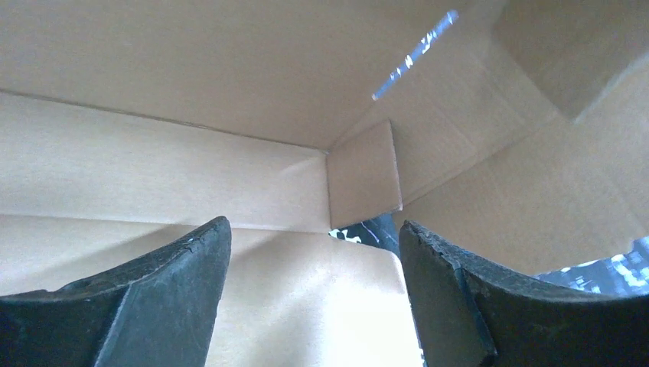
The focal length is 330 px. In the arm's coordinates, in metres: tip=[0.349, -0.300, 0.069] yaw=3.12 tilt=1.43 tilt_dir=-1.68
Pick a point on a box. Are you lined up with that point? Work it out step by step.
Box: at (190, 111)
Spot straight below the gripper: (268, 257)
Gap right in the image ≈ -0.060 m
Gap up in the image ≈ 0.071 m
Image right, in the arm's axes = (cos(yaw), sin(yaw)) = (cos(3.12), sin(3.12)) = (-1.000, 0.022)
Image up, in the arm's axes = (-sin(yaw), cos(yaw)) = (-0.022, -1.000)
Move = gap right * image right + gap up * image up = -0.060 * (-1.000, 0.022) + 0.071 * (-0.022, -1.000) = (0.058, -0.072) m
New position = tip + move = (0.349, -0.300) + (0.058, -0.072) = (0.407, -0.372) m
Length of the move = sqrt(0.058^2 + (-0.072)^2) = 0.092 m
Lined up (within 0.02 m)? 0.092 >= 0.02, so no
